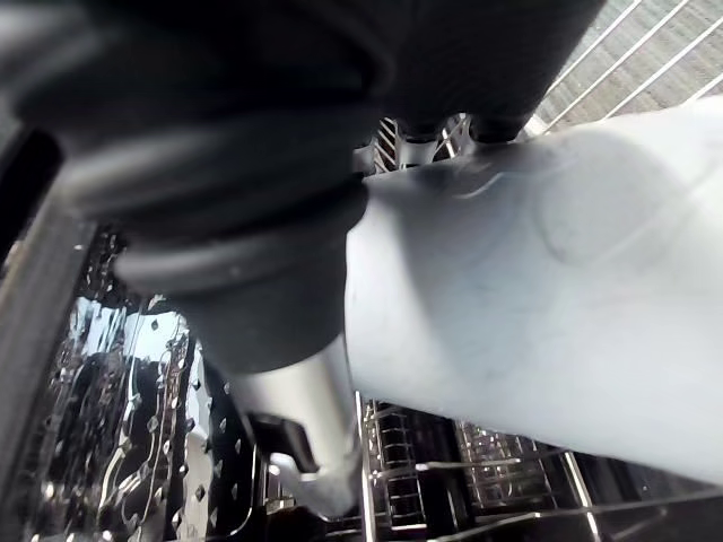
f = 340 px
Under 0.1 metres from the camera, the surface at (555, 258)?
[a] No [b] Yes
[b] Yes

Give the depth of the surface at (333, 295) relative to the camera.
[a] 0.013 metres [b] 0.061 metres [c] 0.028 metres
[b] 0.061 metres

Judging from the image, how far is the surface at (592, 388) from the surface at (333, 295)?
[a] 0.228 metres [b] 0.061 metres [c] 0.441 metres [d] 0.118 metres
[b] 0.061 metres

